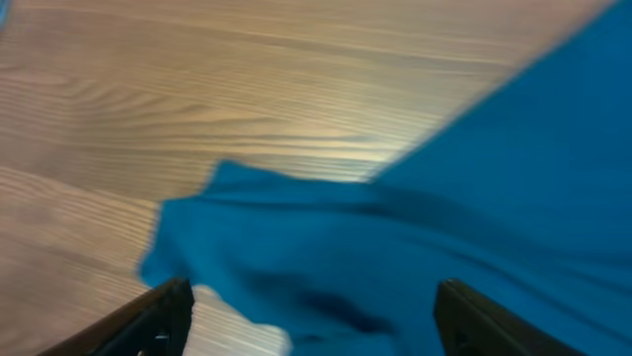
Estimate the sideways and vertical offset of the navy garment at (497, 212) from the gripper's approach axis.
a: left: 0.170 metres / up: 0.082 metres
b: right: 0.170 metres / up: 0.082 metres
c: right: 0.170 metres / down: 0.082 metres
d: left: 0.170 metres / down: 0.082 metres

c: right: 0.170 metres / down: 0.082 metres

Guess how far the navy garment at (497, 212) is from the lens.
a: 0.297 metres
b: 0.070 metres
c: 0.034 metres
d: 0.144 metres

a: 0.297 metres

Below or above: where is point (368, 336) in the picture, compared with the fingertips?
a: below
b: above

a: below

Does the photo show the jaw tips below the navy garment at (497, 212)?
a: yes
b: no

a: yes

